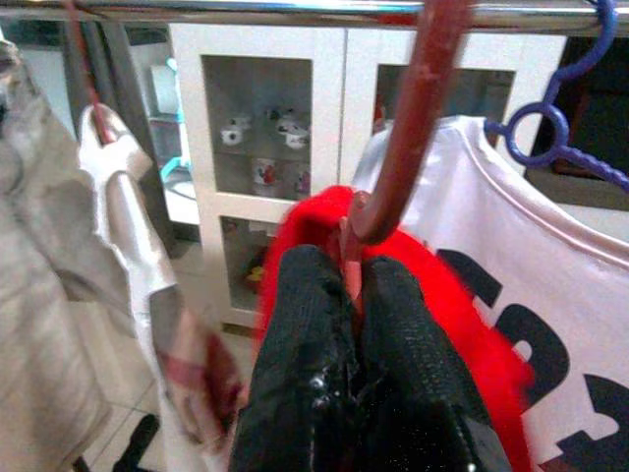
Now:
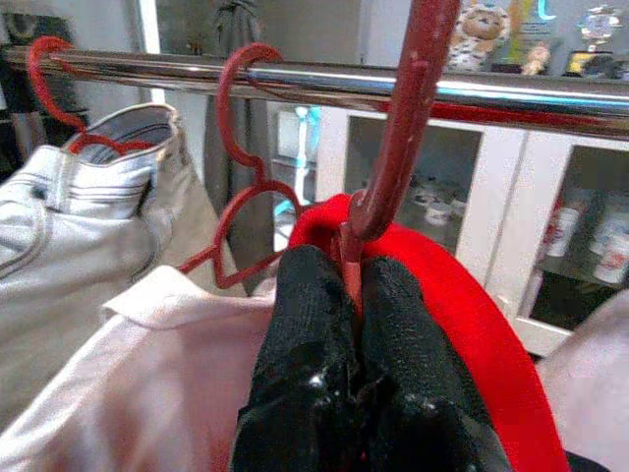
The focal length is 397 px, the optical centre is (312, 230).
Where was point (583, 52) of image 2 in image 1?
out of view
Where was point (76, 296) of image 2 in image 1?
out of view
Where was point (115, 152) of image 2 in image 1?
out of view
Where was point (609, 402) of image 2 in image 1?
hidden
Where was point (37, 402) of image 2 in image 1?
out of view
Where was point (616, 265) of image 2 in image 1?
hidden
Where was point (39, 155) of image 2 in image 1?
out of view
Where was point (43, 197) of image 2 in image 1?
out of view
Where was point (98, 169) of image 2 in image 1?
out of view
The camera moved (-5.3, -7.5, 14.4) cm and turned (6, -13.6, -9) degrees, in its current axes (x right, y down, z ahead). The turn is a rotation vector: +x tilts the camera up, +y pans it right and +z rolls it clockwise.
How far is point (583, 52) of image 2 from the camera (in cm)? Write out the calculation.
Same point in image 1: out of view, so can't triangulate
Estimated depth ≈ 82.0 cm
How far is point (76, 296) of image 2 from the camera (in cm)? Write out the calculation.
Same point in image 1: out of view, so can't triangulate
Estimated depth ≈ 29.2 cm
